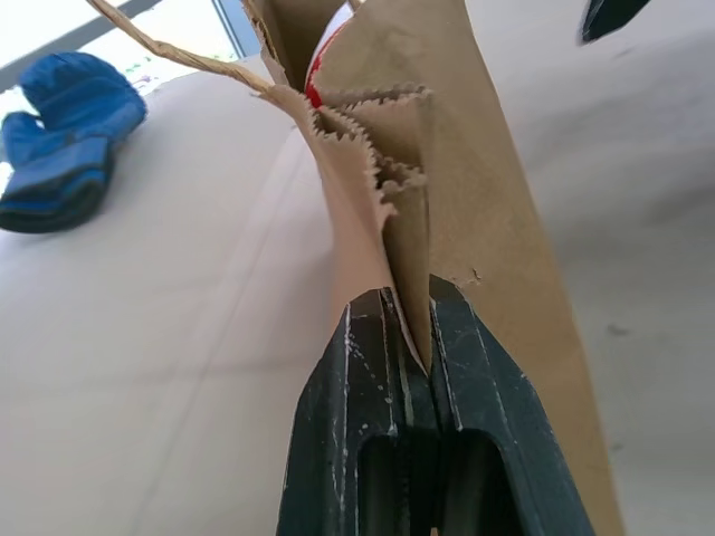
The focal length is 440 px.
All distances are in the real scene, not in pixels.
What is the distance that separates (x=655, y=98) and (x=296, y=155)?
0.910 feet

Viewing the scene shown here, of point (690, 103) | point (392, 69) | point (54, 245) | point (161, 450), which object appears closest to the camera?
point (392, 69)

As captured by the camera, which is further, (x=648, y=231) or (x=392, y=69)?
(x=648, y=231)

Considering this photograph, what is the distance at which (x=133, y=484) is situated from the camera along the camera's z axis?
20.5cm

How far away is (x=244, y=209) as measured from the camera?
35.9 centimetres

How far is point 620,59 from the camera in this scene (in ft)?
1.12

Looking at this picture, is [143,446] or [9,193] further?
[9,193]

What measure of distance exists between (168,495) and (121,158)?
0.49 meters

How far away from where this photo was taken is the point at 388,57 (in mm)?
110

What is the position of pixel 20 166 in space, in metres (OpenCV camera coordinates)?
(-0.372, -0.110, 0.470)

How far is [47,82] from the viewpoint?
53.3cm

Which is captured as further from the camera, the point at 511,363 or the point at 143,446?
the point at 143,446

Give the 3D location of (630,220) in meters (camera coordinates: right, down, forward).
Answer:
(0.139, -0.025, 0.225)

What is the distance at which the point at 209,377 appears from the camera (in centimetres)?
23.9

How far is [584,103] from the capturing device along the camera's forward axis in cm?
31.5

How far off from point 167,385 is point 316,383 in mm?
214

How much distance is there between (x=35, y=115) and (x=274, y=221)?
45.8cm

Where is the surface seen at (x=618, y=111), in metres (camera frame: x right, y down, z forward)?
(0.175, -0.107, 0.296)

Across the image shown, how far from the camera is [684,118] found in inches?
10.59

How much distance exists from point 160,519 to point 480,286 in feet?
0.57

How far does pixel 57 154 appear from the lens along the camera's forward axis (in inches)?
18.31

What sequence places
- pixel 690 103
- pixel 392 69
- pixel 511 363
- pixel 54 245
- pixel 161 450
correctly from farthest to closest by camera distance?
pixel 54 245, pixel 690 103, pixel 161 450, pixel 392 69, pixel 511 363

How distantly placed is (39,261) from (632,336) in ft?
1.57
